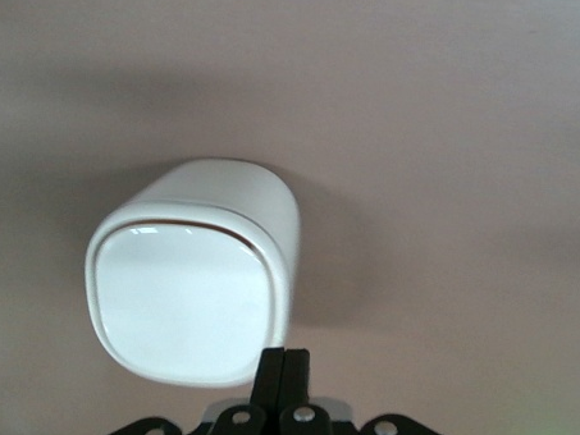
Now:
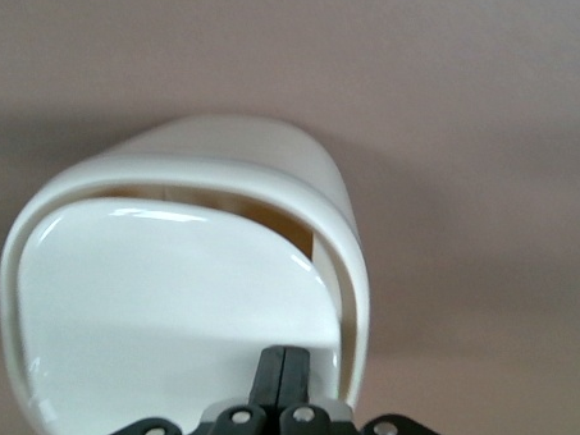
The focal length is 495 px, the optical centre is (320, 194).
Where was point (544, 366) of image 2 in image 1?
[446, 347]
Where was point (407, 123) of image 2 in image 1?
[349, 173]
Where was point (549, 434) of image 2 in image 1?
[450, 396]
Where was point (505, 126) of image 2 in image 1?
[416, 179]
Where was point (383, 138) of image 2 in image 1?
[332, 182]
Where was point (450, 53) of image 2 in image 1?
[379, 129]
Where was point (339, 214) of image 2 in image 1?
[275, 243]
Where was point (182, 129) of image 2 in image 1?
[196, 174]
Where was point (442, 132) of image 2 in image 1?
[373, 180]
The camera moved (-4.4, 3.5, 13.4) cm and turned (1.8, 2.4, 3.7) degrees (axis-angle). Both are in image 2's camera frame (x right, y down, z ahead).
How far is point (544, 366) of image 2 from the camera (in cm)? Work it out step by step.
In image 1: (446, 347)
Lens distortion: small
Corrected for the turn = (446, 347) rotated by (-1.8, -2.4, -3.7) degrees = (435, 355)
Disparity in x = 435 - 544 = -109 px
Pixels from centre = 435 - 320 = 115 px
Depth = (focal length · move right - pixels from centre · move ahead) / disparity = (495 · (-4.4) - 115 · 13.4) / (-109) = (-2178 - 1541) / (-109) = -3719 / (-109) = 34.1 cm
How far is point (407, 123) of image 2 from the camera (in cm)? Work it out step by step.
In image 1: (349, 173)
Lens distortion: small
Corrected for the turn = (349, 173) rotated by (-1.8, -2.4, -3.7) degrees = (327, 187)
Disparity in x = 327 - 407 = -80 px
Pixels from centre = 327 - 320 = 7 px
Depth = (focal length · move right - pixels from centre · move ahead) / disparity = (495 · (-4.4) - 7 · 13.4) / (-80) = (-2178 - 93.8) / (-80) = -2271.8 / (-80) = 28.4 cm
